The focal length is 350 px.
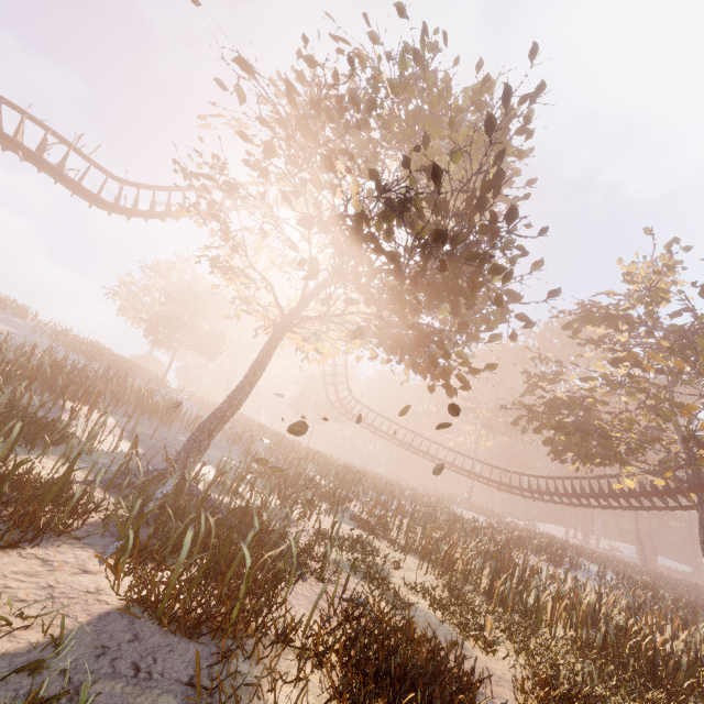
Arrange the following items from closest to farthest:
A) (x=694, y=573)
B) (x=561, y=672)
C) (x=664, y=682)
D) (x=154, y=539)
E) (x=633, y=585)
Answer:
(x=154, y=539)
(x=561, y=672)
(x=664, y=682)
(x=633, y=585)
(x=694, y=573)

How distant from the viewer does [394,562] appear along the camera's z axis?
33.7 ft

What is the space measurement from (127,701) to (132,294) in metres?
53.0

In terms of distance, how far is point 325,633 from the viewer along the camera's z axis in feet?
17.8

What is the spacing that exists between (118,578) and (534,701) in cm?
664

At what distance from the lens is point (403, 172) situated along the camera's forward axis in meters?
12.0

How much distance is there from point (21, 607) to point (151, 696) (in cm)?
152

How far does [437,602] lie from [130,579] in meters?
6.98

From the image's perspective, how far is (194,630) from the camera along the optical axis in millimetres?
4031

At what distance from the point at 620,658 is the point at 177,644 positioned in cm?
1170

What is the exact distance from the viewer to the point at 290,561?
7.07 metres

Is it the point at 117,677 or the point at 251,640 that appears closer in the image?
the point at 117,677

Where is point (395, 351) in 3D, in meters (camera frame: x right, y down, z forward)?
(1.41, -0.02, 11.40)

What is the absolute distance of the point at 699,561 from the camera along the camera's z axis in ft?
227

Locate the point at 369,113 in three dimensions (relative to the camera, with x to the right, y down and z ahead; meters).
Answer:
(0.47, -6.54, 9.67)

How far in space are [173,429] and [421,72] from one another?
1665 centimetres

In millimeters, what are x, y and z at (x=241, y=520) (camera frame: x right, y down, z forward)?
(-2481, 3789, 7898)

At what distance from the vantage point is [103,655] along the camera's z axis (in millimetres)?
3475

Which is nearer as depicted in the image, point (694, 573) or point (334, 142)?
point (334, 142)

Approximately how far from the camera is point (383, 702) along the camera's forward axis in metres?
3.79

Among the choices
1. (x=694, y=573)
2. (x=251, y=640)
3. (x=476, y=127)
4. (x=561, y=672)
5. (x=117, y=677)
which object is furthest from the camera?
(x=694, y=573)

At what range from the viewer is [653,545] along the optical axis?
2254 inches

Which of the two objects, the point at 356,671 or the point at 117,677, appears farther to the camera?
the point at 356,671
